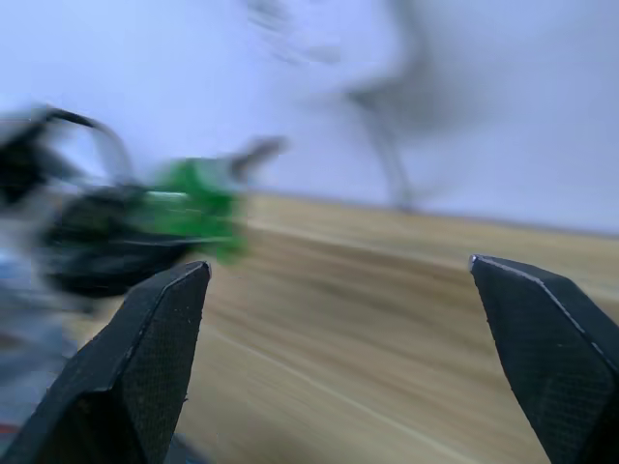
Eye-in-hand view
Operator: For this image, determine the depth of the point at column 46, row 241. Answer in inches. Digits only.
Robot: 7.5
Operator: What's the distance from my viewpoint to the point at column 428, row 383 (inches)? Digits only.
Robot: 11.5
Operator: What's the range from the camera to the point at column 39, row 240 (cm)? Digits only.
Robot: 19.0
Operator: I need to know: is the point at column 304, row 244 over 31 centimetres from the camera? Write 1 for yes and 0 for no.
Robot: 1
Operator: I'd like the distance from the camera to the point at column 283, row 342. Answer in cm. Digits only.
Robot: 38.4
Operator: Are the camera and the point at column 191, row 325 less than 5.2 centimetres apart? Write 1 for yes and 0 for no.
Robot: 0
